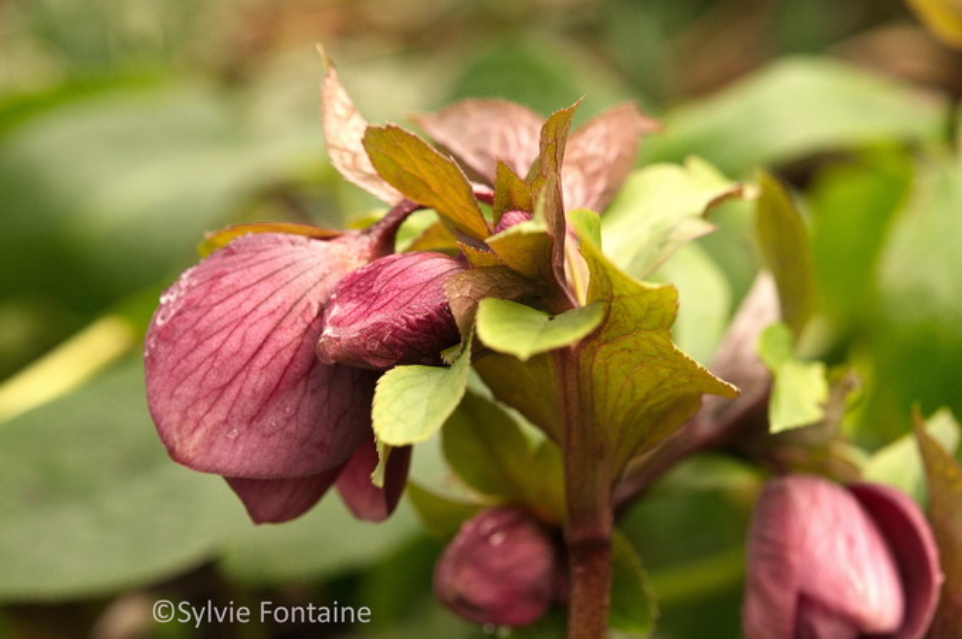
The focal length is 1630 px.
> For this image, determine the depth of the purple petal located at (256, 361). A rough figure will do.
20cm.
> What's the depth of the hellebore flower bud located at (390, 313) in this frame? A rough figure will do.
20cm.
> Tell me how far into the scene the small green leaflet located at (532, 327) sits, measured from the camera. A rough figure will do.
19cm.
> The point at (940, 324) vs the point at (298, 418): how much deeper into the scene is the first? A rough figure will do.
11cm.
> depth of the point at (277, 534) relative to the point at (193, 405), how much more
A rough figure will do.
11cm.
> Let me check the distance from the hellebore flower bud located at (390, 313) to the curled leaf located at (349, 138). A rough figure will do.
4cm.
> What's the depth of the reddish leaf located at (485, 134) in this frame? A rough figure will do.
24cm.
> The curled leaf located at (349, 138) — depth? A rough figure will do.
22cm.
